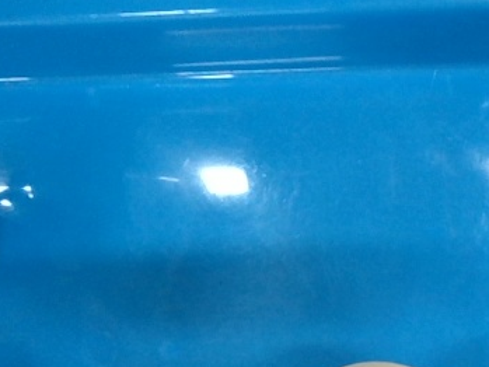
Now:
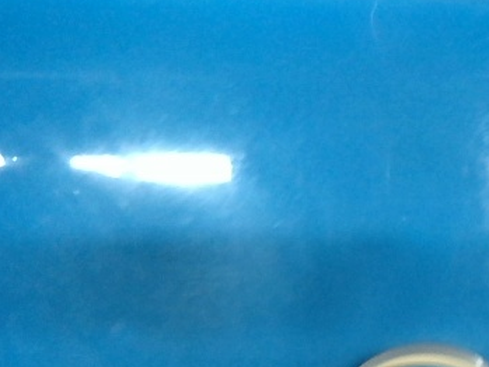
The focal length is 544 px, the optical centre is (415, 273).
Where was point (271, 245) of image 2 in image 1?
[285, 258]
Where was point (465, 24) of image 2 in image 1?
[427, 86]
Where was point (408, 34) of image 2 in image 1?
[385, 95]
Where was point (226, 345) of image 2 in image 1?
[251, 337]
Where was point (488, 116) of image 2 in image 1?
[447, 154]
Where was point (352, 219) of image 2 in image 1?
[347, 235]
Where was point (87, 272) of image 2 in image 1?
[141, 284]
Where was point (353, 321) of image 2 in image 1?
[350, 314]
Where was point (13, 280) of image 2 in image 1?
[82, 293]
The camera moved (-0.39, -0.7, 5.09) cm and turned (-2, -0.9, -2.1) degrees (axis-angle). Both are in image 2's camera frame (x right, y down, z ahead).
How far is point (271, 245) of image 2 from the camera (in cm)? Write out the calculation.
Same point in image 1: (285, 258)
Lens distortion: small
Without the rotation = (285, 258) rotated by (2, 0.9, 2.1) degrees = (295, 234)
Disparity in x = 295 − 271 = 24 px
Pixels from centre = 295 − 415 = -120 px
Depth = (focal length × move right − pixels from centre × move ahead) / disparity = (544 × (-0.39) − (-120) × 5.09) / 24 = (-212.16 − (-610.8)) / 24 = 398.64 / 24 = 16.6 cm
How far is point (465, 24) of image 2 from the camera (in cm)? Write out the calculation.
Same point in image 1: (427, 86)
Lens distortion: small
Without the rotation = (427, 86) rotated by (2, 0.9, 2.1) degrees = (443, 65)
Disparity in y = 65 − 24 = 41 px
Pixels from centre = 65 − 273 = -208 px
Depth = (focal length × move down − pixels from centre × move ahead) / disparity = (544 × (-0.7) − (-208) × 5.09) / 41 = (-380.8 − (-1058.72)) / 41 = 677.92 / 41 = 16.5 cm
